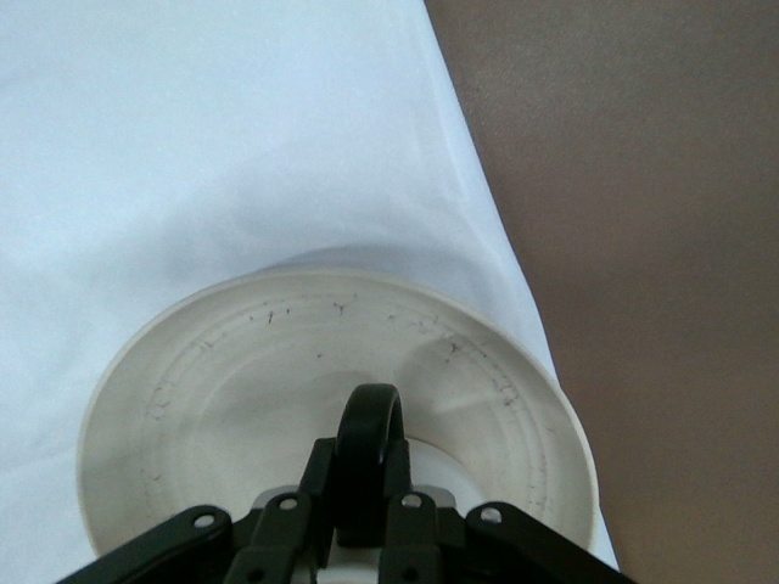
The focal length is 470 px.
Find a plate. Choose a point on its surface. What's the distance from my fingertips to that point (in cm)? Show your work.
Where the fingertips would meet: pixel (361, 465), depth ≈ 16.4 cm
Plate: pixel (209, 410), depth ≈ 22.3 cm
Forward = object depth - fingertip depth = 22.3 - 16.4 = 5.9 cm
Right of the fingertips ≈ -7.6 cm
Down from the fingertips ≈ -0.4 cm
Straight-line distance = sqrt(forward^2 + right^2 + down^2) = sqrt(5.9^2 + (-7.6)^2 + (-0.4)^2) = 9.6 cm
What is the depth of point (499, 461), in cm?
22.0
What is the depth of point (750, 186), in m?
0.195
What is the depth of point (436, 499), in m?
0.143
